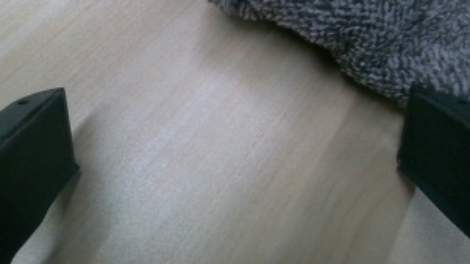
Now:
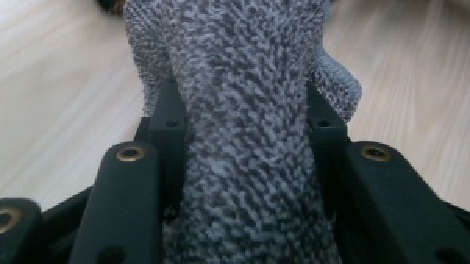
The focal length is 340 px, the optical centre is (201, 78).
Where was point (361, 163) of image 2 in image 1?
on the gripper
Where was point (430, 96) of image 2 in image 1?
out of view
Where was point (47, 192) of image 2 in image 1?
out of view
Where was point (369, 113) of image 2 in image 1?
out of view
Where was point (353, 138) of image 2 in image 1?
out of view
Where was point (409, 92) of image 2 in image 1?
out of view
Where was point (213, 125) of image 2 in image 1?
out of view
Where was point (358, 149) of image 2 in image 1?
on the gripper
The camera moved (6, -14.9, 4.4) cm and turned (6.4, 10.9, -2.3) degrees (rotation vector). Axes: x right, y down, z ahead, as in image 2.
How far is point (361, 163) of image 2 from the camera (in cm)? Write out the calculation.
Same point in image 1: it moves with the camera, so can't triangulate
Estimated depth ≈ 6.7 cm
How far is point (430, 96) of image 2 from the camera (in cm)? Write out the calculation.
Same point in image 1: out of view, so can't triangulate
Estimated depth ≈ 21.4 cm
